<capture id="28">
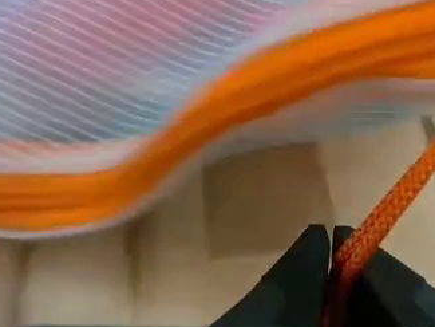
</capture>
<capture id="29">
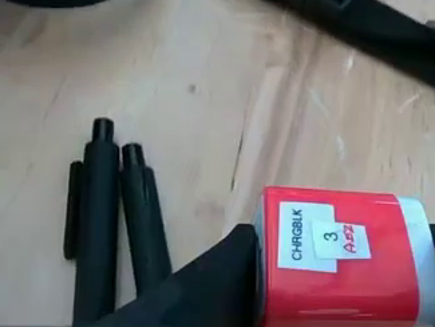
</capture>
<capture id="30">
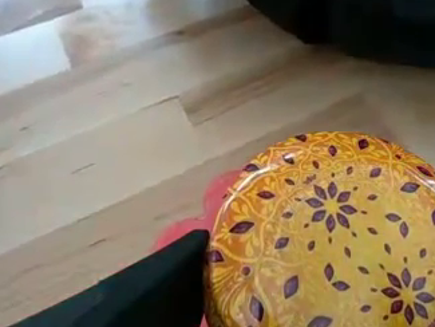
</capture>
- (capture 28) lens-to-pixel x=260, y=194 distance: 160 mm.
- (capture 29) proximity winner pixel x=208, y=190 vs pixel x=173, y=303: Pixel x=173, y=303.
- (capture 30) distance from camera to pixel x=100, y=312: 66 mm.
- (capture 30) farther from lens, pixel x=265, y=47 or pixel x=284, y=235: Pixel x=265, y=47.
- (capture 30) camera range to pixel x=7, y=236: 182 mm.
